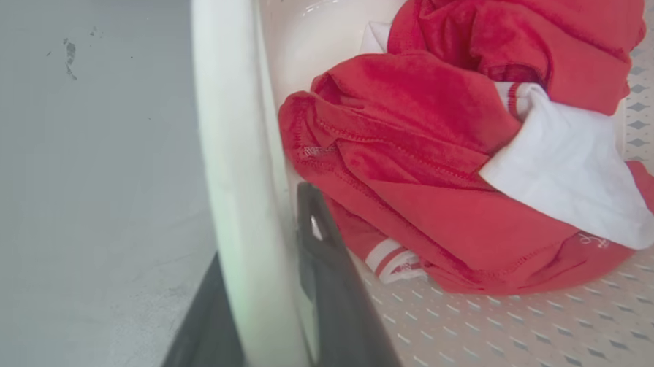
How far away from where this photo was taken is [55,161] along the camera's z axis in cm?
33.0

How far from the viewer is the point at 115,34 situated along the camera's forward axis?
1.128 feet

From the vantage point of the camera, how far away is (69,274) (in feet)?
1.073

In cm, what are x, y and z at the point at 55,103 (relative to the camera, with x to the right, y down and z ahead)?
(-27.6, -8.2, 33.3)

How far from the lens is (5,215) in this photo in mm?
319

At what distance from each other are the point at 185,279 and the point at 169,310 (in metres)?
0.034

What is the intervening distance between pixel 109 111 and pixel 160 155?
70 millimetres

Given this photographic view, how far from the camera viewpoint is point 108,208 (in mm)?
336

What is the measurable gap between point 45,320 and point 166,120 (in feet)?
0.751

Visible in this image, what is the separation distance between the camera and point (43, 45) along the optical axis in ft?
1.088

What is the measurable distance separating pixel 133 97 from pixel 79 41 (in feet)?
0.271

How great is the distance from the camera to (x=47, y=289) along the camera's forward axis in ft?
1.059

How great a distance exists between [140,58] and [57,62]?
86mm

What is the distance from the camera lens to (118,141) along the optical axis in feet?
1.120

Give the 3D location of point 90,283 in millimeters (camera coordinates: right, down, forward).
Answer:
(-230, 98, 330)

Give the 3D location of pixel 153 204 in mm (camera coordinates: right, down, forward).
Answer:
(-173, 21, 344)

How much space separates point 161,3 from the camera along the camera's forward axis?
0.351 metres
